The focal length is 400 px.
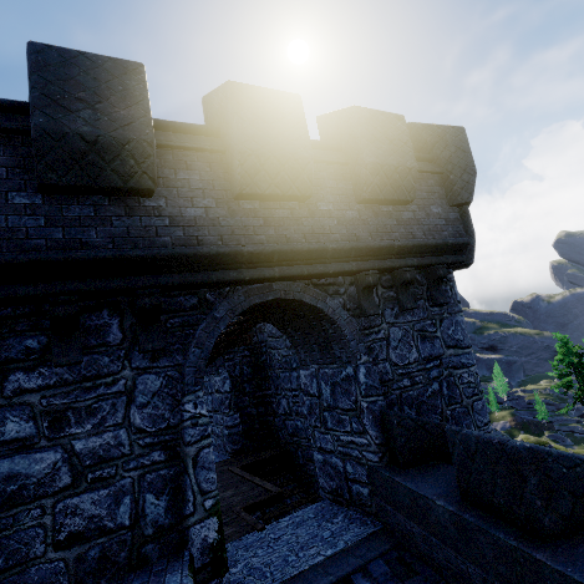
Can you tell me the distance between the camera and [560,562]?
359 centimetres

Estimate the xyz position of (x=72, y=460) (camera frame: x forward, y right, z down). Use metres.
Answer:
(5.15, -2.67, 2.04)

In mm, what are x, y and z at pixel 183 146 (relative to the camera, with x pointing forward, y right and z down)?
(6012, -1628, -2224)

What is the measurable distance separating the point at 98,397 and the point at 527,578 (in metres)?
5.20

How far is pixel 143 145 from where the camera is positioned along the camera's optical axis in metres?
5.31

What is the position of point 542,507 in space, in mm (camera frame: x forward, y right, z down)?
(3933, 2475, 2111)

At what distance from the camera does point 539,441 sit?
132ft

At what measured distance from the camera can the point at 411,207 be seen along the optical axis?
27.1 ft

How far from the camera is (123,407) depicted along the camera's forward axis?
5507 mm

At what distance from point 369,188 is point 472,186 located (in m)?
3.03

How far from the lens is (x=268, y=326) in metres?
14.1

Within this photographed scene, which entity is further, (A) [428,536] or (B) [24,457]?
(A) [428,536]

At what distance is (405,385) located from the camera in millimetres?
7836

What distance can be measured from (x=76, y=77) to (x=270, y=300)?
4148 mm

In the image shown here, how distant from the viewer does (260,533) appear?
25.5 ft

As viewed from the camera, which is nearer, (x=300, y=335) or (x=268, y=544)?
(x=268, y=544)

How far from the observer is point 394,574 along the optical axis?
573 centimetres

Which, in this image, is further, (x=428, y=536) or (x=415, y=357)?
(x=415, y=357)

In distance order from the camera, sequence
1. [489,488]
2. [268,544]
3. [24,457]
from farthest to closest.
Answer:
[268,544] → [24,457] → [489,488]

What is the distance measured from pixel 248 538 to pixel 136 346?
4490 mm

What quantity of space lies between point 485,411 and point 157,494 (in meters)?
6.88

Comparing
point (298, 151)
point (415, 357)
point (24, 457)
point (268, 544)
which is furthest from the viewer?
point (415, 357)

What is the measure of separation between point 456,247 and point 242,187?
205 inches
